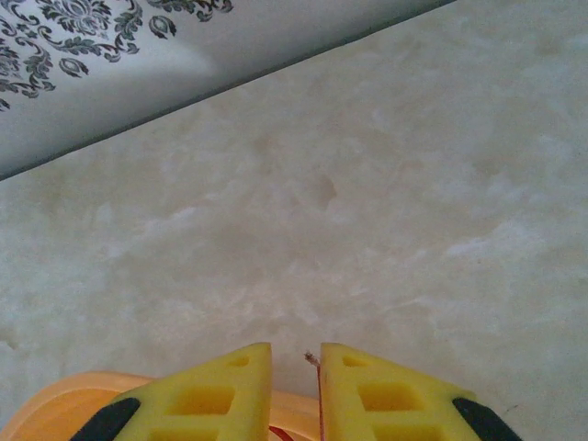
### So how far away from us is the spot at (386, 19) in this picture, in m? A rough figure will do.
0.21 metres

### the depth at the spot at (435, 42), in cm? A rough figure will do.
19 centimetres

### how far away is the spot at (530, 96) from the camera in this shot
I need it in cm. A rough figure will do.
17 centimetres

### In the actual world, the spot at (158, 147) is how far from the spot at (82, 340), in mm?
126 millimetres

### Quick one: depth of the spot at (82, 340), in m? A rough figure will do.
0.21 metres

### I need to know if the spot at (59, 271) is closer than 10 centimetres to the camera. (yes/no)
no

